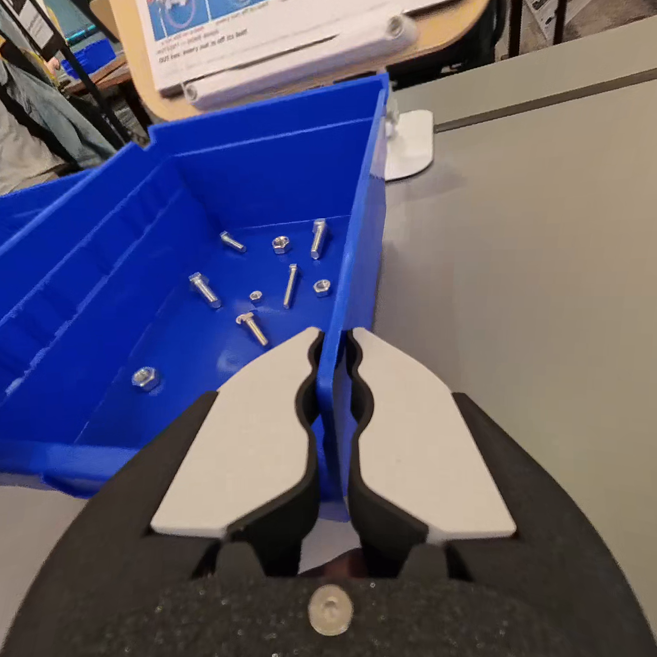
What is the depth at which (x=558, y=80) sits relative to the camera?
452mm

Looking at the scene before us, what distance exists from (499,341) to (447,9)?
261 mm

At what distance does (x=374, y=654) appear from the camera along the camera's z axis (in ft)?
0.136

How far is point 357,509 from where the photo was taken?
2.79 inches

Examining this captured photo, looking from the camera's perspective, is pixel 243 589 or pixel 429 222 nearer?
pixel 243 589

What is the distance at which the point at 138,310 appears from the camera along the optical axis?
0.293 m

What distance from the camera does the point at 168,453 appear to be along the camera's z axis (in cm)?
7.6

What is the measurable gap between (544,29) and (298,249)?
230.2 cm

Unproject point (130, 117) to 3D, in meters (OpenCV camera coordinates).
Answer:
(-1.827, -1.921, 3.597)

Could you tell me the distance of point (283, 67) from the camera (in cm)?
32.7

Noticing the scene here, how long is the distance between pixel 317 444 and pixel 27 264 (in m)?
0.206

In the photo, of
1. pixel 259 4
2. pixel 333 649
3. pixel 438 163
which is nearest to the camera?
pixel 333 649

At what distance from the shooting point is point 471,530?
0.060m

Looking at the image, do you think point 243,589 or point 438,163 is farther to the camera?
point 438,163

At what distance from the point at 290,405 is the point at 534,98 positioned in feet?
1.688

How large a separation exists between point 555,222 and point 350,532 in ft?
0.913

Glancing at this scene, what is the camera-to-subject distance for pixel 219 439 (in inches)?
3.11

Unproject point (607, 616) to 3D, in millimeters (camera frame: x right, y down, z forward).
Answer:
(40, 42, 48)

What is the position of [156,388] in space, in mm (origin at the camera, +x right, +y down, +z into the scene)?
(-119, 43, 252)

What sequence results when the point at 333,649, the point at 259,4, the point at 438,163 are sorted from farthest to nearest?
1. the point at 438,163
2. the point at 259,4
3. the point at 333,649

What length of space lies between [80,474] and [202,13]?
396 millimetres

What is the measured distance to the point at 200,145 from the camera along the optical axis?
1.097ft

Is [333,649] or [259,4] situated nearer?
[333,649]
